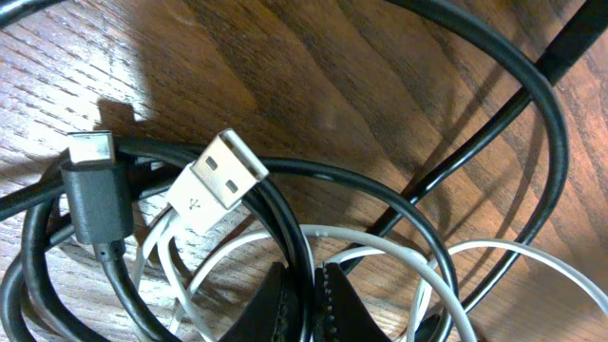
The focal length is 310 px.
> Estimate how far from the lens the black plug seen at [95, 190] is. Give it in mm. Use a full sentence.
The z-distance from the camera to the black plug seen at [95, 190] is 70 mm.
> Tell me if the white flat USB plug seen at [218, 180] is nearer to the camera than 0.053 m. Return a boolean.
false
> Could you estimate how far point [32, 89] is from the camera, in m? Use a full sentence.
Point [32, 89] has a depth from the camera of 0.067 m.
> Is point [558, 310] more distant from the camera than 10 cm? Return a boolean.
true
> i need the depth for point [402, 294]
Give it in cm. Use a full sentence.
The z-distance from the camera to point [402, 294] is 13.9 cm.
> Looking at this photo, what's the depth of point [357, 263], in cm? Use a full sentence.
The depth of point [357, 263] is 11.6 cm.
